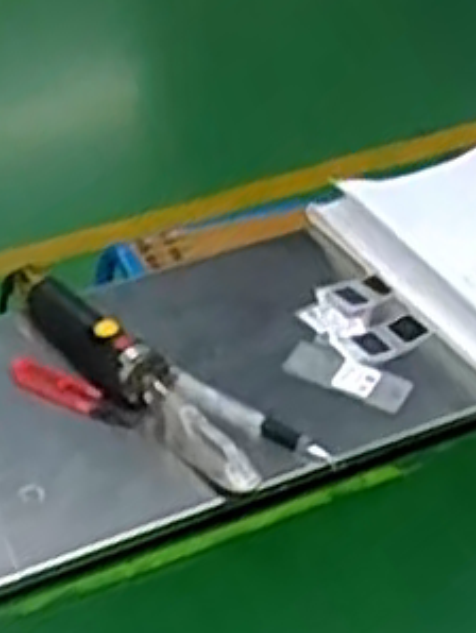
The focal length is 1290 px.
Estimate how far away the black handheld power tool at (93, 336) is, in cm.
93.9
